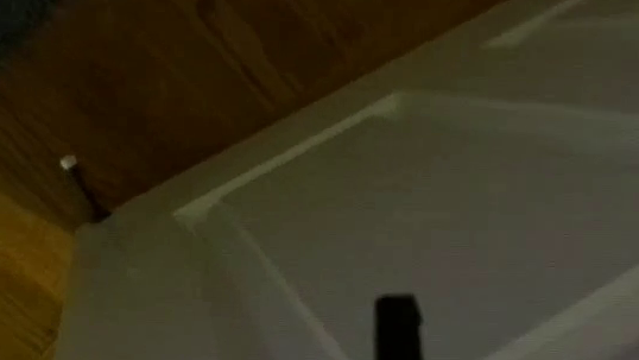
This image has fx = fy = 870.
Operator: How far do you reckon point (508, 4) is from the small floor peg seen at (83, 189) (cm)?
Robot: Estimated: 58.2 cm.
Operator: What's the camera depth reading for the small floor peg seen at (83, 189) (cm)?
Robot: 105.7 cm, roughly.
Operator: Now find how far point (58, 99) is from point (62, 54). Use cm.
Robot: roughly 5.0 cm
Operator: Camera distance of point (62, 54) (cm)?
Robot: Maybe 103.7 cm.
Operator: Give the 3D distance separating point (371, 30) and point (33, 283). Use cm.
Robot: Approximately 51.1 cm.
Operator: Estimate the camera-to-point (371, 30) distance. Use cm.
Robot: About 111.8 cm.
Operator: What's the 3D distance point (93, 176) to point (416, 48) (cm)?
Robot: Straight line: 42.9 cm.
